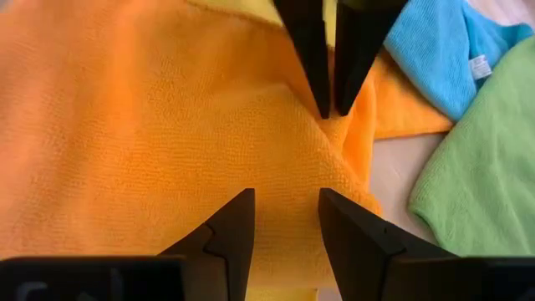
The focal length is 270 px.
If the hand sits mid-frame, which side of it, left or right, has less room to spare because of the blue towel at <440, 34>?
right
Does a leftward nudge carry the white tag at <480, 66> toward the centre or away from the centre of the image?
toward the centre
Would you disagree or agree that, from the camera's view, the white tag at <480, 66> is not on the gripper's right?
disagree
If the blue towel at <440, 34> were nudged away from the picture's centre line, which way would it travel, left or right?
right
